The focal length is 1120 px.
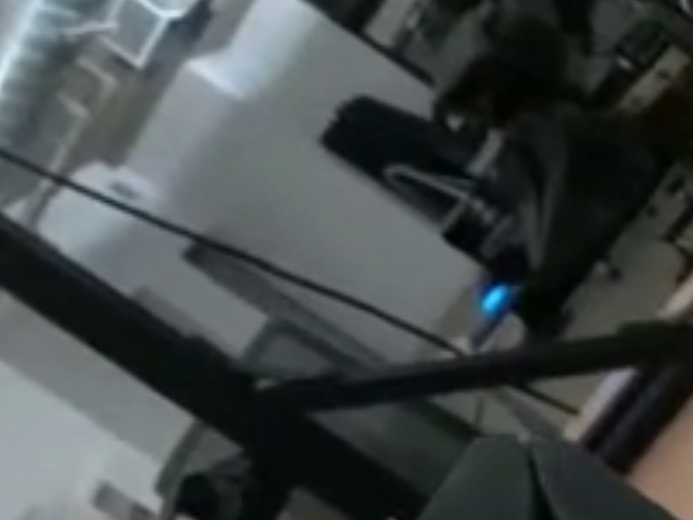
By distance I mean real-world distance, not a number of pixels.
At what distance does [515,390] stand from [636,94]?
27.4 centimetres

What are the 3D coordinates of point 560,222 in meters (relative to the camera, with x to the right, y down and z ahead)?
(0.101, -0.017, 0.526)

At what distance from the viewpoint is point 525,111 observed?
55.8cm

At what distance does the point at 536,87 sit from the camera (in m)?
0.559

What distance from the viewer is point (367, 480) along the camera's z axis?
77.4cm

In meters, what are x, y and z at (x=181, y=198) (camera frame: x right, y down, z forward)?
(-0.785, -0.295, 5.540)

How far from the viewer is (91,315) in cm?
76.5

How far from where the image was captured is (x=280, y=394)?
2.514 feet

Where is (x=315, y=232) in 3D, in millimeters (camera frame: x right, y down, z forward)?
(-136, -129, 5496)

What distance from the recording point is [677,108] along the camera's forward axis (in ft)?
1.722

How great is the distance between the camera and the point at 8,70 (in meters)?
4.904

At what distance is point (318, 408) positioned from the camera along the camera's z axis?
30.25 inches

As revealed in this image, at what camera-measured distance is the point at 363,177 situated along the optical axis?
214.82 inches

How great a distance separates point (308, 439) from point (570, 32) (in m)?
0.337
